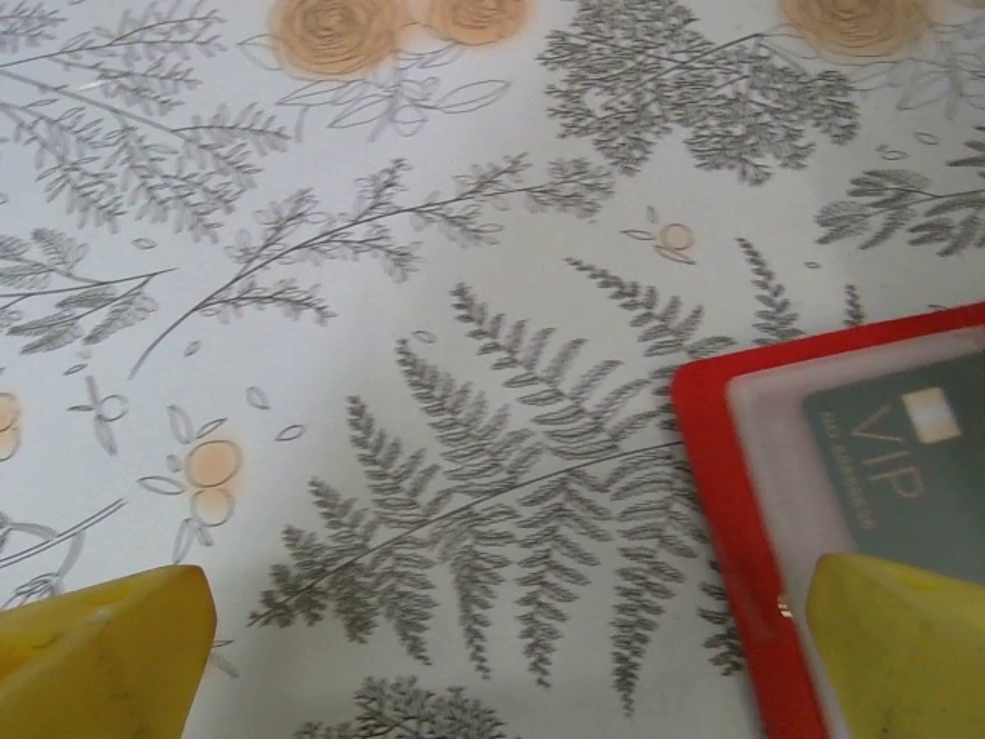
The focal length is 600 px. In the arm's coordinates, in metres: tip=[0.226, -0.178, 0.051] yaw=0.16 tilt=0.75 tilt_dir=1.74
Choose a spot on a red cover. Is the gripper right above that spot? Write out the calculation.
Red cover: at (777, 668)
Where the gripper would land: (510, 579)
Offset right in the picture ~ 0.054 m
Offset up in the picture ~ -0.018 m
Picture right, in the arm's axes = (cos(yaw), sin(yaw)) = (cos(0.16), sin(0.16)) = (0.987, 0.159)
Picture up, in the arm's axes = (-sin(yaw), cos(yaw)) = (-0.159, 0.987)
Move = offset right * picture right + offset up * picture up = 0.054 * (0.987, 0.159) + (-0.018) * (-0.159, 0.987) = (0.056, -0.009) m
Target = tip + move = (0.226, -0.178) + (0.056, -0.009) = (0.282, -0.187) m
Length of the move = sqrt(0.056**2 + (-0.009)**2) = 0.057 m
Lined up (within 0.02 m)? 0.057 >= 0.02, so no
